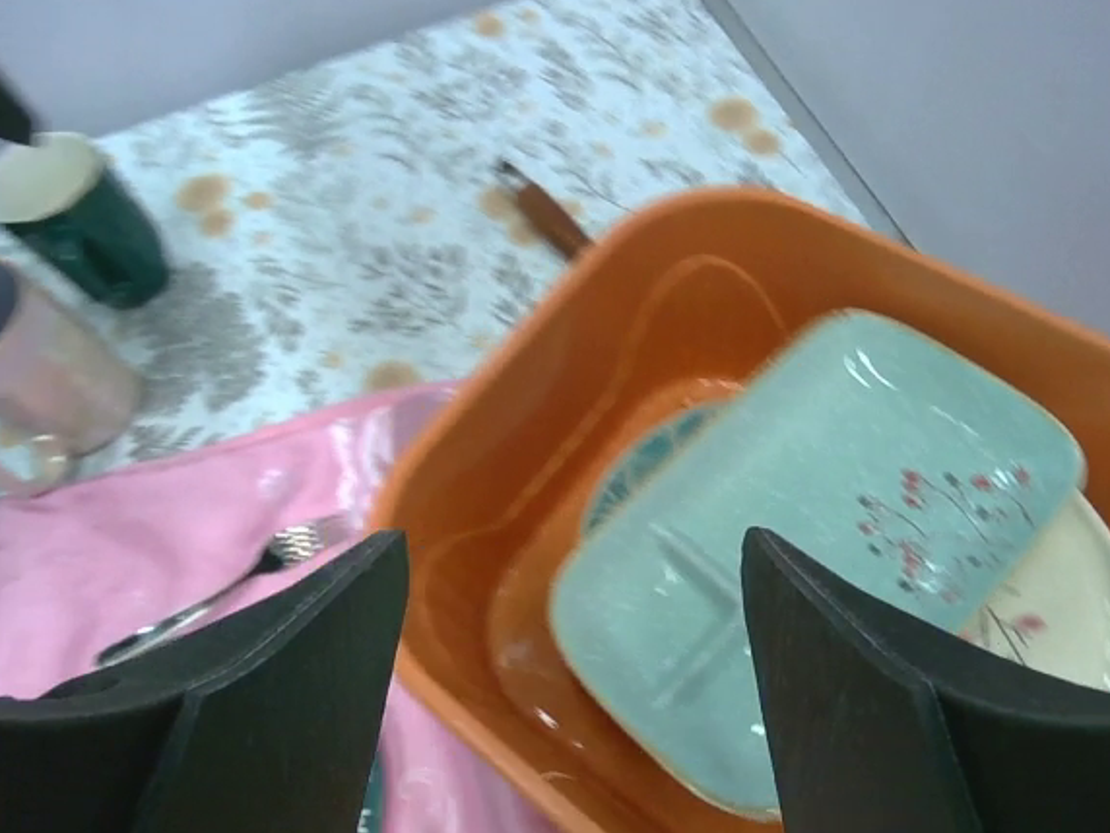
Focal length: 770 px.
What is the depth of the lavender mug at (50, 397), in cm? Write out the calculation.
Actual span ≈ 12.5 cm
Endpoints: (50, 296), (50, 488)
Span in the image = 488 - 296 = 192 px
Depth = focal length * actual span / span in the image = 770 * 12.5 / 192 = 50.1 cm
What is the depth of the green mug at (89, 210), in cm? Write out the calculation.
Actual span ≈ 7.3 cm
Endpoints: (42, 258), (119, 181)
Span in the image = sqrt((119 - 42)^2 + (258 - 181)^2) = 109 px
Depth = focal length * actual span / span in the image = 770 * 7.3 / 109 = 51.6 cm
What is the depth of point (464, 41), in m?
0.70
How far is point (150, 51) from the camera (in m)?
0.69
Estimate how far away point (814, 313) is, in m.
0.40
